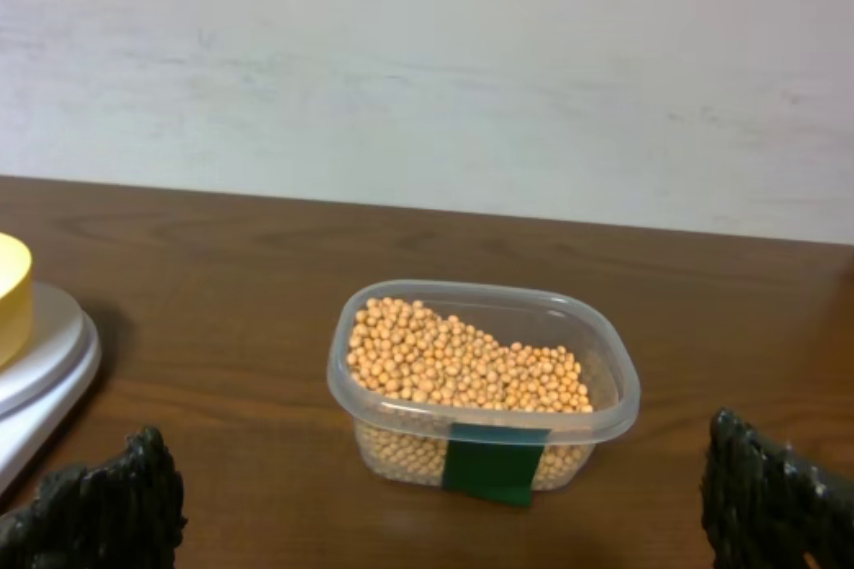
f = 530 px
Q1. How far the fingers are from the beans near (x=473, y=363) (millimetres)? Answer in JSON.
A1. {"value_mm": 195}

